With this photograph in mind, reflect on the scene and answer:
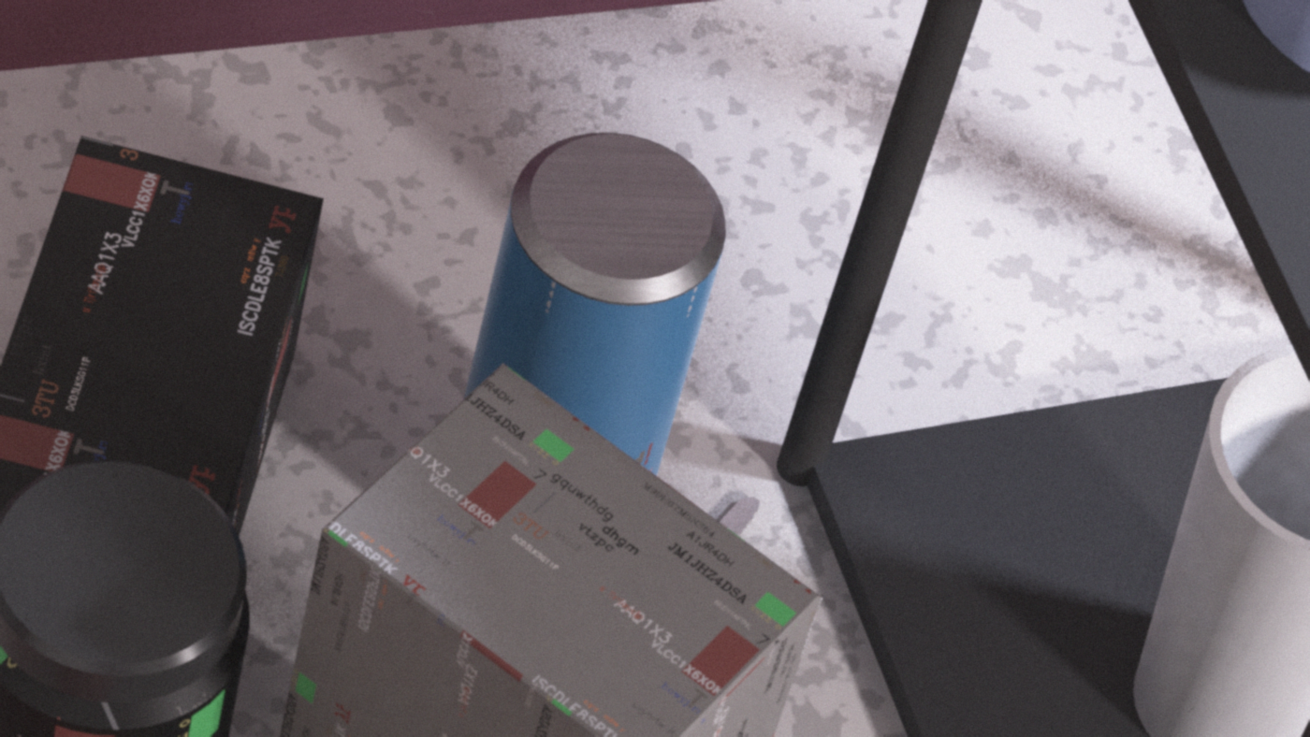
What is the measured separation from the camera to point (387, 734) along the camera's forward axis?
1115mm

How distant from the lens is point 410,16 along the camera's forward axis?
155.2 cm

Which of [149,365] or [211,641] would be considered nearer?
[211,641]

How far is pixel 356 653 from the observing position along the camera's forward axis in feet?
3.618

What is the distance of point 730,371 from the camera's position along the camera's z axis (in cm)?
133.5

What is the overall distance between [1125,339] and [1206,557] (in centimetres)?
16.8

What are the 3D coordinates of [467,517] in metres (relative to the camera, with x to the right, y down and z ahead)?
(-0.042, 0.033, 1.088)

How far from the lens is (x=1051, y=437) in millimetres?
1329

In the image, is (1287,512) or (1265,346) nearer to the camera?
(1287,512)

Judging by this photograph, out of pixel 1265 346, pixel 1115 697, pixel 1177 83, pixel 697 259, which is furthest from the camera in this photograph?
pixel 1265 346

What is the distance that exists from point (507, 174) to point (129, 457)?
7.90 inches

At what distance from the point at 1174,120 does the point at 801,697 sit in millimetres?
241

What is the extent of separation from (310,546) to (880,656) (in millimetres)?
152

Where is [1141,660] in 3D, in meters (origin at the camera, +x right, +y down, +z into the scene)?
(0.126, 0.076, 1.275)

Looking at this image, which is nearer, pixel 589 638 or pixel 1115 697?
pixel 589 638

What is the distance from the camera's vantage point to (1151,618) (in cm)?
129.8

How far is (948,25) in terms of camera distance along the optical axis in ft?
3.830

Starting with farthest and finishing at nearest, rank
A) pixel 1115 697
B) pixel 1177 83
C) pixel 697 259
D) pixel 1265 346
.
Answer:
pixel 1265 346, pixel 1115 697, pixel 697 259, pixel 1177 83

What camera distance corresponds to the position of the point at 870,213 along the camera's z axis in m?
1.227

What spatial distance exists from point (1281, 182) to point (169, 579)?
0.266 m

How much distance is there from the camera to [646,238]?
118.4 centimetres

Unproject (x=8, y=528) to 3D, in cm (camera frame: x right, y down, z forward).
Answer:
(-14.6, 3.6, 110.9)

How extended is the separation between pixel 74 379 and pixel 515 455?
0.158 meters
